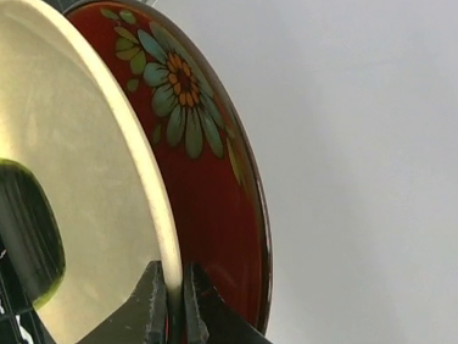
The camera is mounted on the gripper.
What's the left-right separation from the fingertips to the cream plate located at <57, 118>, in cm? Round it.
left: 5

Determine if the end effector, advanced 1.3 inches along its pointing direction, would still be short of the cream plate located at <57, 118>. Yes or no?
yes

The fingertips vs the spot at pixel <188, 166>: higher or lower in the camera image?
lower

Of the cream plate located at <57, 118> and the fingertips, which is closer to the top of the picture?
the cream plate located at <57, 118>

